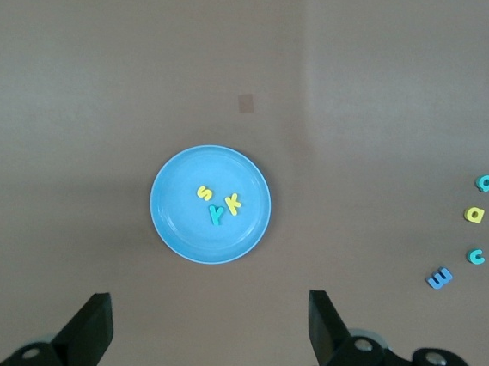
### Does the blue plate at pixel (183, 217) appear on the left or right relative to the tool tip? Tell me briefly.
Easy: left.

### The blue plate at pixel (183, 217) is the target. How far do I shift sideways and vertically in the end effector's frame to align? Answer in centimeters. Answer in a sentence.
Move the gripper 7.4 centimeters to the left and 5.0 centimeters down.

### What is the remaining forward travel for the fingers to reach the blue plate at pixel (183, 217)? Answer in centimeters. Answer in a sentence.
That'd be 39.8 centimeters.

